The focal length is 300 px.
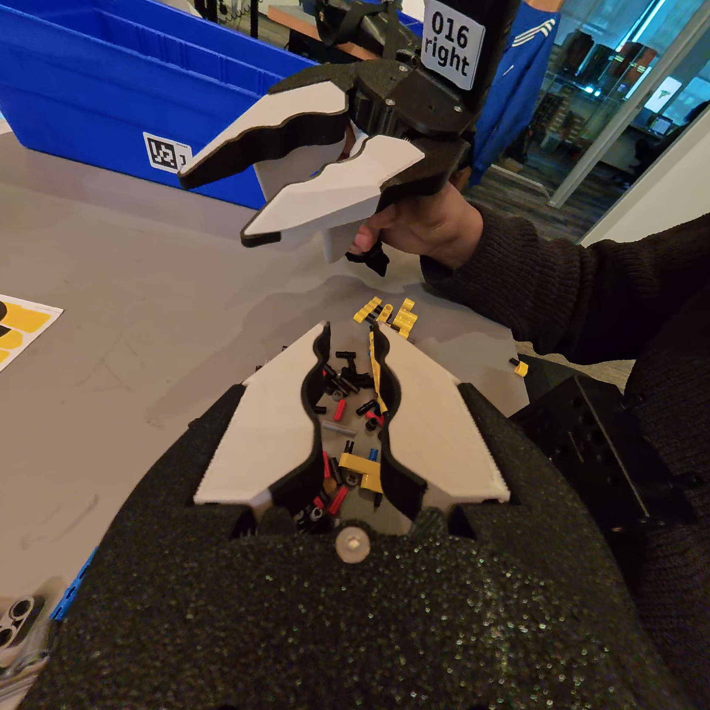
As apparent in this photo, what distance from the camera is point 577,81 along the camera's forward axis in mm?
4097

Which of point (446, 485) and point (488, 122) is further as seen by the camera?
point (488, 122)

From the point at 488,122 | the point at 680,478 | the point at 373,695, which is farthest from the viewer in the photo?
the point at 488,122

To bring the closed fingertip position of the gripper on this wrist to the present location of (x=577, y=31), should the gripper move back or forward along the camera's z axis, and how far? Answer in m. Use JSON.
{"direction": "forward", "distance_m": 3.761}

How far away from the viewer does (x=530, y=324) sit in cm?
29.7

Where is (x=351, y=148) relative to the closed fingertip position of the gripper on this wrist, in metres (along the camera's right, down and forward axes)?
(-0.002, -0.117, 0.037)

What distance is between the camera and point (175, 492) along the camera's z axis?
0.210 ft

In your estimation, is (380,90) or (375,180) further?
(380,90)

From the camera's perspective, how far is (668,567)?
0.616 ft

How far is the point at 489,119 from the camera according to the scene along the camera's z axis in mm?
1633

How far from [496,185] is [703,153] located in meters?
1.563

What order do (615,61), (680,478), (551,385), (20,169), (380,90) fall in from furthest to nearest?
1. (615,61)
2. (551,385)
3. (20,169)
4. (380,90)
5. (680,478)

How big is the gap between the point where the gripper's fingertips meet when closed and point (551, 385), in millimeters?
389

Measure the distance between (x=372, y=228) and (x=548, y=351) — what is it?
0.774ft

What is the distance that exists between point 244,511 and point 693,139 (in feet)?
10.533

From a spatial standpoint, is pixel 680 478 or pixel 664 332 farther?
pixel 664 332

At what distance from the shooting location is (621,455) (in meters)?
0.109

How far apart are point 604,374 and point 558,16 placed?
1743mm

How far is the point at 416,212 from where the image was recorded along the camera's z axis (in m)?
0.211

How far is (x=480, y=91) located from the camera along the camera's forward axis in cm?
17.2

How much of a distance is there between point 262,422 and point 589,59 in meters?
6.390

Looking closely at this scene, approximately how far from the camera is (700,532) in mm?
186

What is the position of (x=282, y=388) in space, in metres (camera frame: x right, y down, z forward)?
(-0.022, 0.010, 0.093)

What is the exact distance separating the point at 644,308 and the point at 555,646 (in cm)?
30.9

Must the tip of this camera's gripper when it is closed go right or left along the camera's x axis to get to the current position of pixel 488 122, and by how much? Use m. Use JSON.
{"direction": "right", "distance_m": 0.727}

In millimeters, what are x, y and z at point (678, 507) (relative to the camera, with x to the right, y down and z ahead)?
(111, 52, 102)

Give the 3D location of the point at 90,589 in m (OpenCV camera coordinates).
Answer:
(-0.044, 0.039, 0.050)
